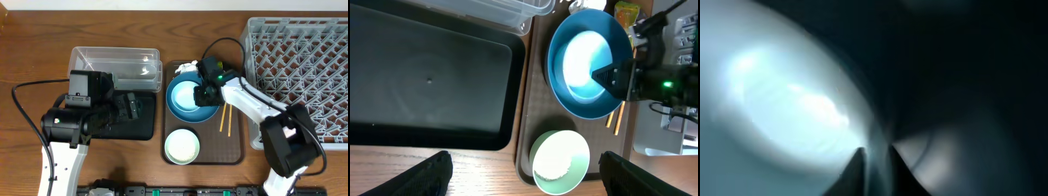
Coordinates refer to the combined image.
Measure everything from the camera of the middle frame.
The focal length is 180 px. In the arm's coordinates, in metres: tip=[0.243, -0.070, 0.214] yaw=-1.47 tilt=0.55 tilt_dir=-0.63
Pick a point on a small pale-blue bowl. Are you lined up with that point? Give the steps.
Small pale-blue bowl: pixel (581, 60)
Going straight down, the gripper lands at: (474, 111)
Gap right in the image ~ 0.206 m
Gap up in the image ~ 0.097 m
Image right, in the arm's axes = (cos(yaw), sin(yaw)) = (cos(-1.47), sin(-1.47)) = (0.101, -0.995)
Image up, in the arm's axes = (-sin(yaw), cos(yaw)) = (0.995, 0.101)
Move = gap right * image right + gap up * image up = 0.206 * (0.101, -0.995) + 0.097 * (0.995, 0.101) = (0.117, -0.195) m
Goal = tip + move = (0.243, -0.070) + (0.117, -0.195) = (0.360, -0.265) m
Distance to move = sqrt(0.117**2 + (-0.195)**2) = 0.227 m
Lined up (within 0.02 m)? 0.227 >= 0.02, so no
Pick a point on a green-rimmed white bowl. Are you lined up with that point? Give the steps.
Green-rimmed white bowl: pixel (567, 149)
Going straight down, the gripper lands at: (474, 111)
Gap right in the image ~ 0.177 m
Gap up in the image ~ -0.082 m
Image right, in the arm's axes = (cos(yaw), sin(yaw)) = (cos(-1.47), sin(-1.47)) = (0.101, -0.995)
Image up, in the arm's axes = (-sin(yaw), cos(yaw)) = (0.995, 0.101)
Move = gap right * image right + gap up * image up = 0.177 * (0.101, -0.995) + (-0.082) * (0.995, 0.101) = (-0.064, -0.184) m
Goal = tip + move = (0.243, -0.070) + (-0.064, -0.184) = (0.179, -0.254) m
Distance to move = sqrt((-0.064)**2 + (-0.184)**2) = 0.195 m
Lined up (within 0.02 m)? 0.195 >= 0.02, so no
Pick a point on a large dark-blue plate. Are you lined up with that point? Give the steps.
Large dark-blue plate: pixel (589, 109)
Going straight down, the gripper lands at: (474, 111)
Gap right in the image ~ 0.222 m
Gap up in the image ~ -0.001 m
Image right, in the arm's axes = (cos(yaw), sin(yaw)) = (cos(-1.47), sin(-1.47)) = (0.101, -0.995)
Image up, in the arm's axes = (-sin(yaw), cos(yaw)) = (0.995, 0.101)
Move = gap right * image right + gap up * image up = 0.222 * (0.101, -0.995) + (-0.001) * (0.995, 0.101) = (0.021, -0.221) m
Goal = tip + move = (0.243, -0.070) + (0.021, -0.221) = (0.264, -0.291) m
Distance to move = sqrt(0.021**2 + (-0.221)**2) = 0.222 m
Lined up (within 0.02 m)? 0.222 >= 0.02, so no
